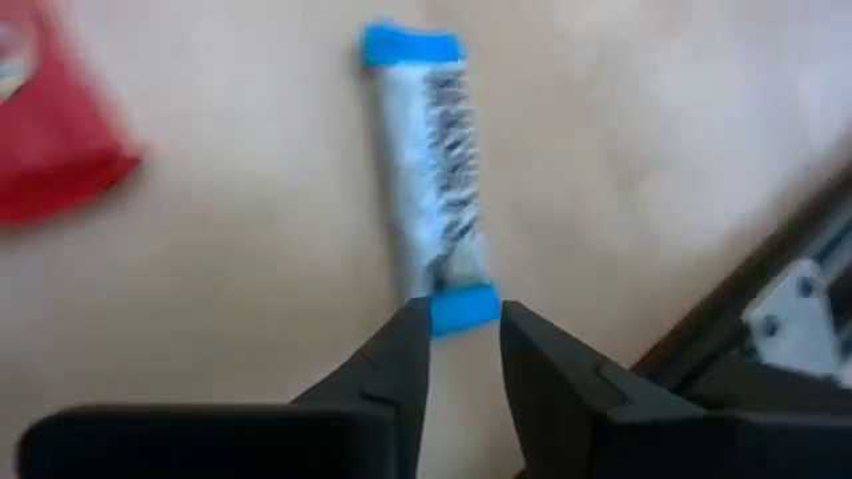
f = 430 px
In the picture, is the blue bar at [433, 186] further left or further right than the red wrapper at [48, 127]? -> right
Does moving the gripper forward 5 centimeters result in the fingertips stopping short of the blue bar at [433, 186]? Yes or no? -> no
For the gripper to back away from the red wrapper at [48, 127], is the correct image-space direction up or down? -> down
